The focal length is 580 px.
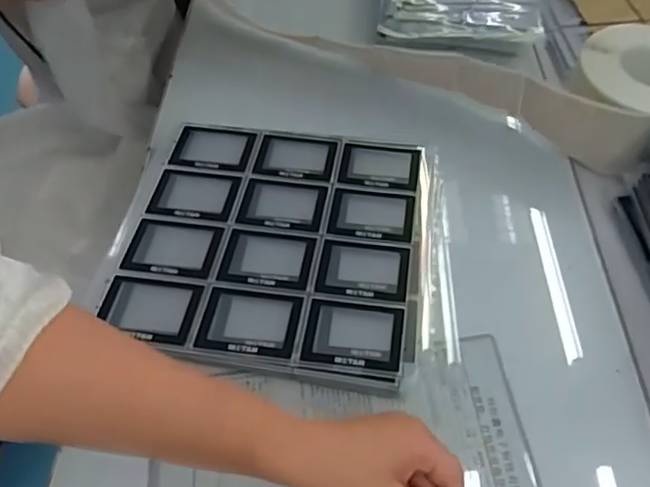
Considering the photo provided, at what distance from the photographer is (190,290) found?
0.55m

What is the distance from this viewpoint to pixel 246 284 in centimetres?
54.9

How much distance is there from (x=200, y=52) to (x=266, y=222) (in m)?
0.40

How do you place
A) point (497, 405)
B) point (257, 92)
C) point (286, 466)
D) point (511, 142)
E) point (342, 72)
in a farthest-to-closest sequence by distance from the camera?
point (257, 92)
point (342, 72)
point (511, 142)
point (497, 405)
point (286, 466)

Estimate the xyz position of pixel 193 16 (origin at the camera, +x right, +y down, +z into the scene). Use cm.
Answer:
(-18.8, -32.7, 84.1)

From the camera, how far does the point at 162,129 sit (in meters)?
0.92

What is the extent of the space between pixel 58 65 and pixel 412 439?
0.80 meters

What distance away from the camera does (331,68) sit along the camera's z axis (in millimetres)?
781

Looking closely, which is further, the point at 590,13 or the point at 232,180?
the point at 590,13

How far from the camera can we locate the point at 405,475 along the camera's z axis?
1.265 feet

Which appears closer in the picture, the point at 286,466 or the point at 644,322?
the point at 286,466

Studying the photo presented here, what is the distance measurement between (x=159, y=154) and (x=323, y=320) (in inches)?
20.28

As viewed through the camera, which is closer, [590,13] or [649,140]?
[649,140]

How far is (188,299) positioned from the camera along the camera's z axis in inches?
21.75

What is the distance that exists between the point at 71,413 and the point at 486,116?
0.54 meters

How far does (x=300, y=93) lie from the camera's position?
2.708ft

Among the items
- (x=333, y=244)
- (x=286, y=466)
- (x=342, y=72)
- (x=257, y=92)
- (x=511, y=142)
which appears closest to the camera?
(x=286, y=466)

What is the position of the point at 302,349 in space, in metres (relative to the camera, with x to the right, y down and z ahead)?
(-0.018, 0.091, 0.512)

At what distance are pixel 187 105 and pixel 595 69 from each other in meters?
0.58

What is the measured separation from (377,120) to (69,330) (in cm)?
51.5

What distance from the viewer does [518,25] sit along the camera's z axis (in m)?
0.69

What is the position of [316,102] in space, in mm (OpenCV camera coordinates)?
(-11, -201, 819)

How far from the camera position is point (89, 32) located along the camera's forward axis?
0.86 metres
